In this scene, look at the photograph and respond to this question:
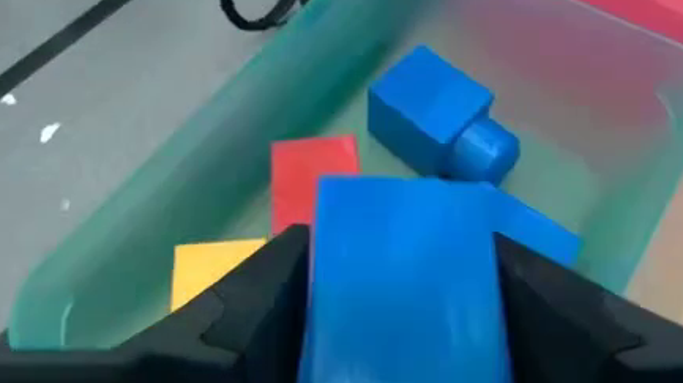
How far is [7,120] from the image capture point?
1.248m

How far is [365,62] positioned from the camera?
21.7 centimetres

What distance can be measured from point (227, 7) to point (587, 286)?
118.6cm

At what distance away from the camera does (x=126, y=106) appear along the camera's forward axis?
1246 millimetres

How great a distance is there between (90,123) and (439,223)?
1310 mm

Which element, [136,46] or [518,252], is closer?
[518,252]

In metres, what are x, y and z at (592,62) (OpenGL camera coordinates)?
(0.091, 0.047, -0.183)

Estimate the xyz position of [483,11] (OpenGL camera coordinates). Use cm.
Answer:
(5.6, 7.1, -19.7)

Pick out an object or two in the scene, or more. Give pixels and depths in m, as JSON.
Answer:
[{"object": "blue block", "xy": [403, 279], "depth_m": 0.086}]

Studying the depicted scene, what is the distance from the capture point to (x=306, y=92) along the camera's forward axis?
0.639 feet

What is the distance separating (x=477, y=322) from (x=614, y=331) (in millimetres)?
22

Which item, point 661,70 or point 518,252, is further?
point 661,70

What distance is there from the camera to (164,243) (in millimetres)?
169

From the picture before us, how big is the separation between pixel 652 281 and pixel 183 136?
0.570 ft

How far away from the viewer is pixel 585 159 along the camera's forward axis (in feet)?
0.690

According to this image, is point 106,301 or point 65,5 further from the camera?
point 65,5

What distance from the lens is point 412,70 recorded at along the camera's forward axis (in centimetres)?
19.4

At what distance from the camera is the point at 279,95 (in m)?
0.183
